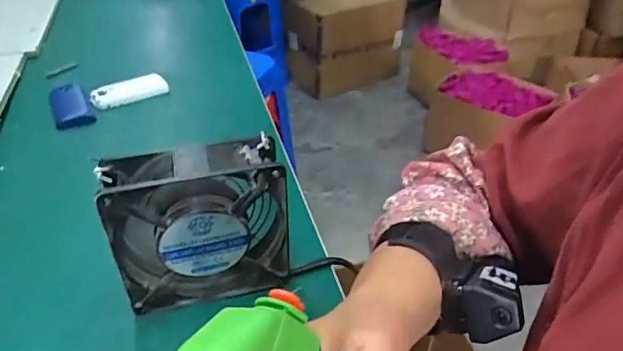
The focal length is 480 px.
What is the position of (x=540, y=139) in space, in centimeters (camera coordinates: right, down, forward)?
(14.7, -2.3, 30.9)

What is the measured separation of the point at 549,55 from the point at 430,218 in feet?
7.210

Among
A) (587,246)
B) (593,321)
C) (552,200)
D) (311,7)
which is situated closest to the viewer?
(593,321)

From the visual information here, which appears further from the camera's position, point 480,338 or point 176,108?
point 176,108

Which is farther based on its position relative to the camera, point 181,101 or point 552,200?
point 181,101

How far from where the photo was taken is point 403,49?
2486 millimetres

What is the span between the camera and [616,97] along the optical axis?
25.4 cm

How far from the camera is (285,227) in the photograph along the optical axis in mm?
352

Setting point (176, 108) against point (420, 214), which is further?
point (176, 108)

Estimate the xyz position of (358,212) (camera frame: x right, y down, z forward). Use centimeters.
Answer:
(17.1, 13.4, 173.9)

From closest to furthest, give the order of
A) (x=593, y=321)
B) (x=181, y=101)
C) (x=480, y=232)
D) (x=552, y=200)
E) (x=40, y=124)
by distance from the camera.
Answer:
(x=593, y=321) → (x=552, y=200) → (x=480, y=232) → (x=40, y=124) → (x=181, y=101)

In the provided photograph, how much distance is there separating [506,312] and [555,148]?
103 mm

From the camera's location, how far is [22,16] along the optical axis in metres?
0.792

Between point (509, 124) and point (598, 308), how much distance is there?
212.5 centimetres

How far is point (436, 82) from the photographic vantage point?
2.119 m

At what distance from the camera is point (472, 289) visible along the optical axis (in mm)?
271

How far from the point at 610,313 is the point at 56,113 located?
0.583 m

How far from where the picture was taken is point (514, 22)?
6.700 ft

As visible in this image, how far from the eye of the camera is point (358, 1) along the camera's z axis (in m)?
2.492

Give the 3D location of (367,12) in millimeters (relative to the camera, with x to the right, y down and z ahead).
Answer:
(314, -915, 2701)

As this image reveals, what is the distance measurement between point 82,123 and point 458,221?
17.99 inches

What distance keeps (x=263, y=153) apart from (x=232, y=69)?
2.421 ft

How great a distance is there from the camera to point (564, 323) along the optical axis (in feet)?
0.792
